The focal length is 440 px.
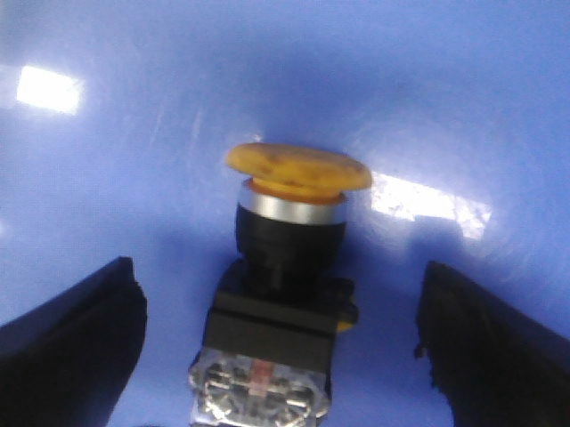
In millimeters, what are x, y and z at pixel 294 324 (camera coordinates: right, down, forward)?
(2, 33, 110)

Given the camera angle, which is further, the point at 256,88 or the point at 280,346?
the point at 256,88

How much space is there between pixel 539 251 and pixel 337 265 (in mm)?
61

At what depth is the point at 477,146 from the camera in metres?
0.132

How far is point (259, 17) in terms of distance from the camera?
134 mm

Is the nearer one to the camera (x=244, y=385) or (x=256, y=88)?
(x=244, y=385)

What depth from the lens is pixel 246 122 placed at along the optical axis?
137 millimetres

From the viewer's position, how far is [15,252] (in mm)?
147

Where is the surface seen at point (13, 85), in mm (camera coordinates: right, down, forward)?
(-87, -35, 141)

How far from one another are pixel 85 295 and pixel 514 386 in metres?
0.078

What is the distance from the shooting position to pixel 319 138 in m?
0.135

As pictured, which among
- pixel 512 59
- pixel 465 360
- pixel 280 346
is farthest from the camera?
pixel 512 59

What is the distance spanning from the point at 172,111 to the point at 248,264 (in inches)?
2.21

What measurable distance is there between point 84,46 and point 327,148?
83 mm

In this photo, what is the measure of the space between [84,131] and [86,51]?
0.025 m

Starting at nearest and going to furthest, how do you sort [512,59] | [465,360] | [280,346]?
[465,360], [280,346], [512,59]

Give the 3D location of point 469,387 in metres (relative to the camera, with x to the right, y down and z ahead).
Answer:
(0.036, 0.038, 0.087)

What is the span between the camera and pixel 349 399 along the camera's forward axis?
0.473ft

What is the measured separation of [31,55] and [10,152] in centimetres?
3.2

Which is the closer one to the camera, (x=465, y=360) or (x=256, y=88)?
(x=465, y=360)

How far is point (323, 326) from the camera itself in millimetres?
109

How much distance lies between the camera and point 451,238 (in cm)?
13.6

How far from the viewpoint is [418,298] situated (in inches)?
5.43
